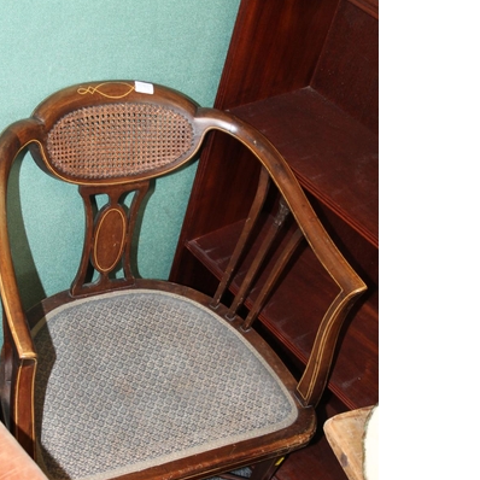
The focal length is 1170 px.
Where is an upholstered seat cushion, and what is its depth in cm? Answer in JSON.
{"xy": [146, 386], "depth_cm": 210.2}
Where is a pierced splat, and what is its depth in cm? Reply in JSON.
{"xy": [107, 236], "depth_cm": 219.8}
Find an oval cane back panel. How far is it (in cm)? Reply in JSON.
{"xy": [118, 140], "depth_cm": 207.8}
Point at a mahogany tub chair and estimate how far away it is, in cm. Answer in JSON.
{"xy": [150, 338], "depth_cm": 218.5}
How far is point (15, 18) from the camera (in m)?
1.94
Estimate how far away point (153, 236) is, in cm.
250.4
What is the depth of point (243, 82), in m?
2.27
